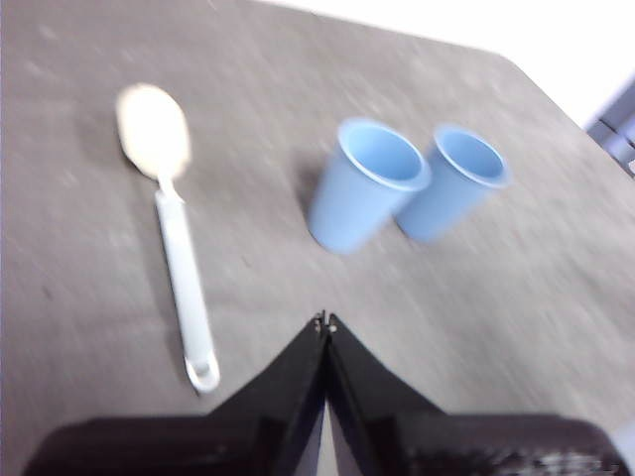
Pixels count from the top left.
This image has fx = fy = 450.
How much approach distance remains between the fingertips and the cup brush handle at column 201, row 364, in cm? 14.2 cm
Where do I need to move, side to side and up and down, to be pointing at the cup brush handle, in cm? left: 8.3 cm / down: 11.6 cm
